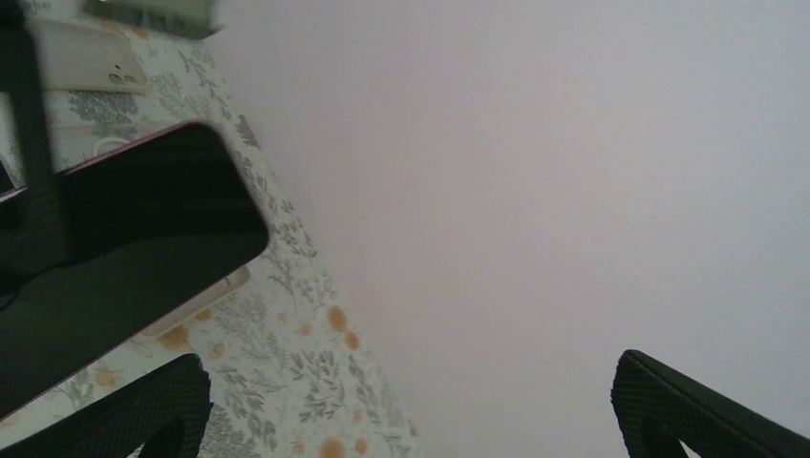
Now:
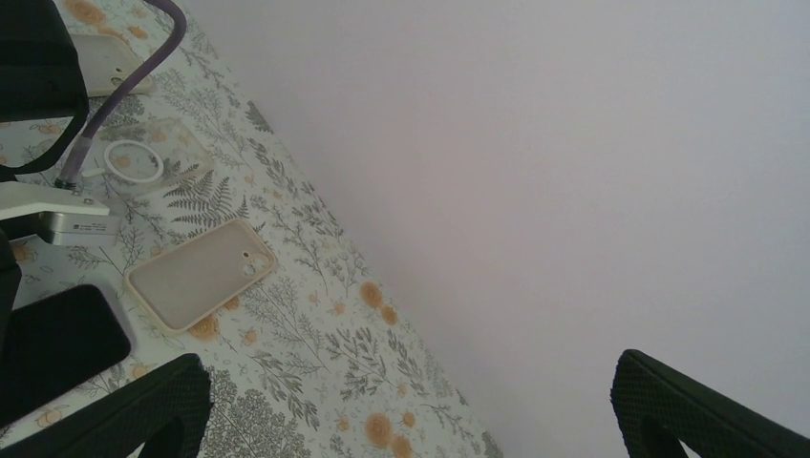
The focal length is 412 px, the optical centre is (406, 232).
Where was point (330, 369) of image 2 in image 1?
[291, 390]
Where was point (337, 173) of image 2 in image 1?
[319, 196]
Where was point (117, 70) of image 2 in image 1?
[116, 66]
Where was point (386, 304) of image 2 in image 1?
[350, 330]
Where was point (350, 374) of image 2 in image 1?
[310, 396]
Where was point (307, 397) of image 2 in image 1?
[267, 416]
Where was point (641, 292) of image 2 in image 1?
[590, 342]
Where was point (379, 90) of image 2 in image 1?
[373, 125]
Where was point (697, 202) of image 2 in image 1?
[645, 268]
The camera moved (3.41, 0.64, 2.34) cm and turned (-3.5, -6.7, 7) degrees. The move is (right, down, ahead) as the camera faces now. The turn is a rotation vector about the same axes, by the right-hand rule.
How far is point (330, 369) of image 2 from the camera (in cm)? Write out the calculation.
In image 1: (291, 390)
Lens distortion: small
Without the rotation = (291, 390) rotated by (3.5, 6.7, -7) degrees = (361, 368)
Disparity in x = 361 - 330 = 31 px
Pixels from centre = 361 - 406 = -45 px
Depth = (focal length * move right - pixels from centre * move ahead) / disparity = (412 * 3.41 - (-45) * 2.34) / 31 = (1404.92 - (-105.3)) / 31 = 1510.22 / 31 = 48.7 cm
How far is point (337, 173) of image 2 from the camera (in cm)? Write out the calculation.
In image 1: (319, 196)
Lens distortion: small
Without the rotation = (319, 196) rotated by (3.5, 6.7, -7) degrees = (363, 179)
Disparity in x = 363 - 337 = 26 px
Pixels from centre = 363 - 406 = -43 px
Depth = (focal length * move right - pixels from centre * move ahead) / disparity = (412 * 3.41 - (-43) * 2.34) / 26 = (1404.92 - (-100.62)) / 26 = 1505.54 / 26 = 57.9 cm
